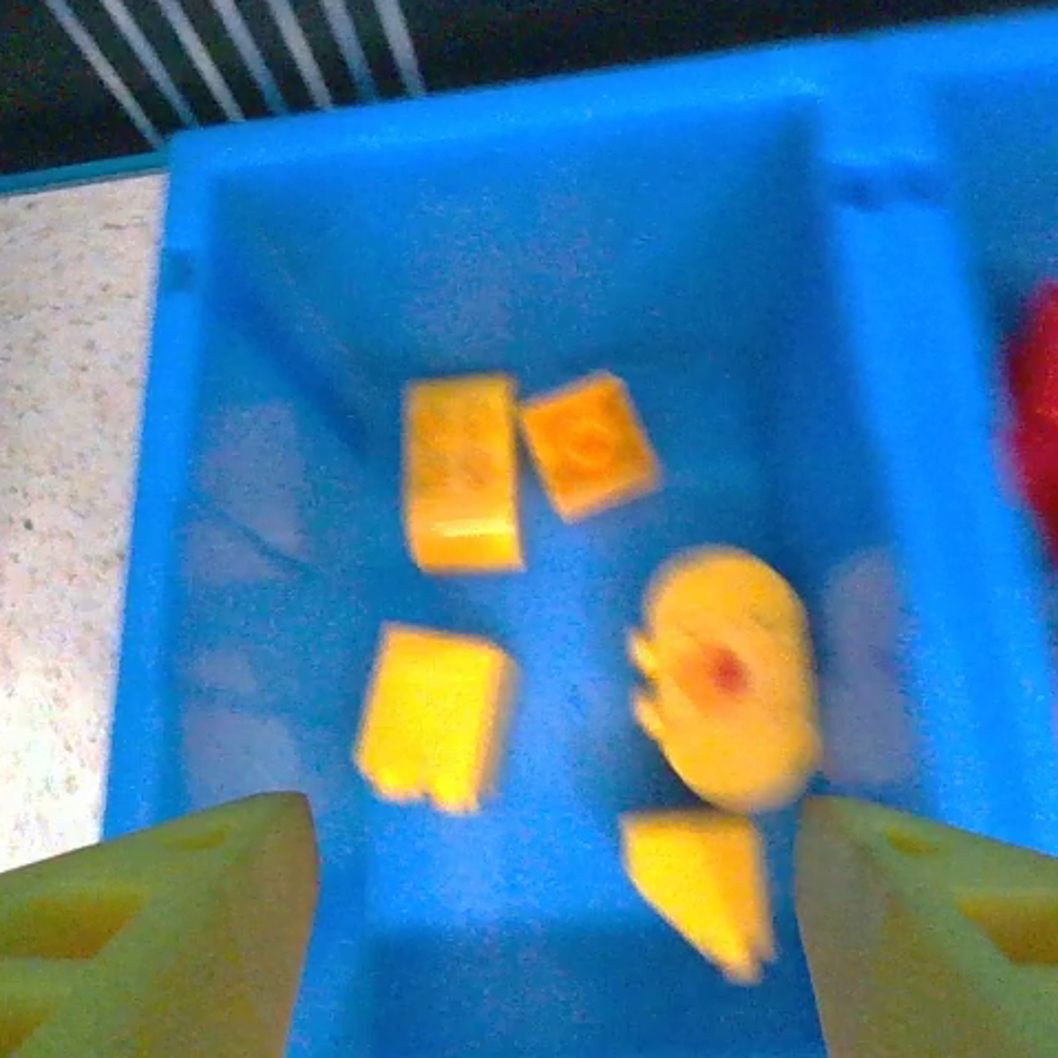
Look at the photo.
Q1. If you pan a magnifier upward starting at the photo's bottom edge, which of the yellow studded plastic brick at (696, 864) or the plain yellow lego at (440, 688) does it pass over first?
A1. the yellow studded plastic brick

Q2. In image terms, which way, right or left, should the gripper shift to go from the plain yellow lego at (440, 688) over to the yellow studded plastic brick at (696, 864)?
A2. right

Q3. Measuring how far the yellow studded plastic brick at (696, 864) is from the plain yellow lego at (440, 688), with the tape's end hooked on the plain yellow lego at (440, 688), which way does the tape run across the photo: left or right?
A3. right

